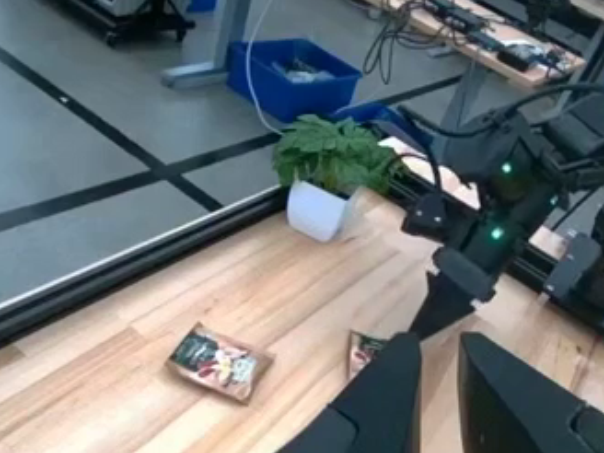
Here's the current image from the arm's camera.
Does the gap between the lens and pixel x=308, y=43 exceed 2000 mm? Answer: Yep
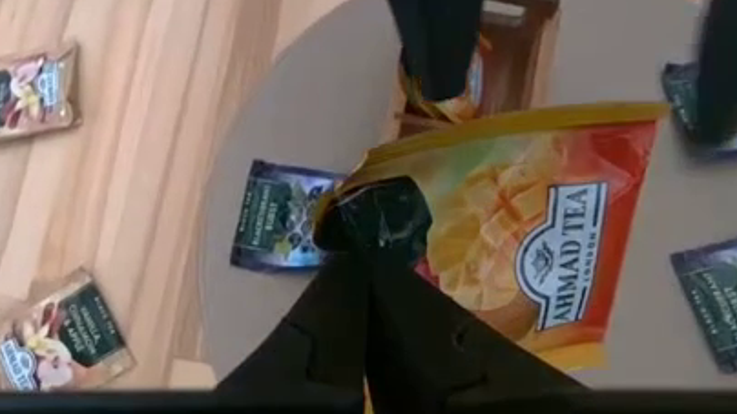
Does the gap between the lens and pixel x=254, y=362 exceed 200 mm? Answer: Nope
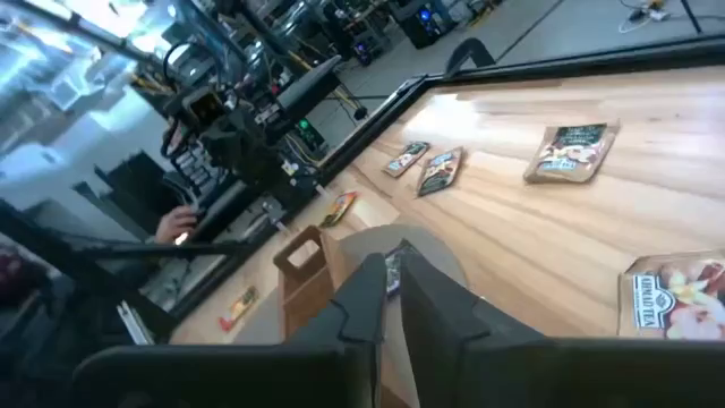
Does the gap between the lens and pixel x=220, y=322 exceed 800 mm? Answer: Nope
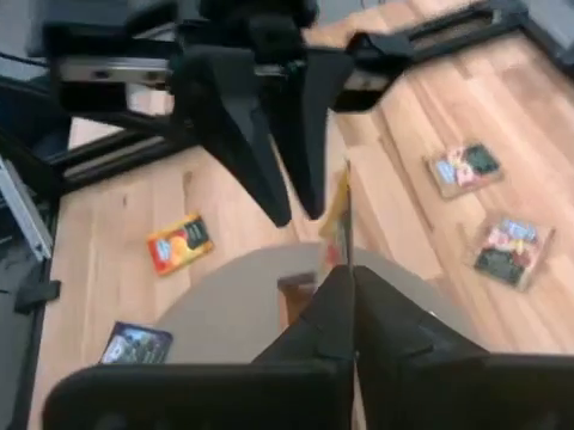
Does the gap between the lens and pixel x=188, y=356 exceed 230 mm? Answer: Yep
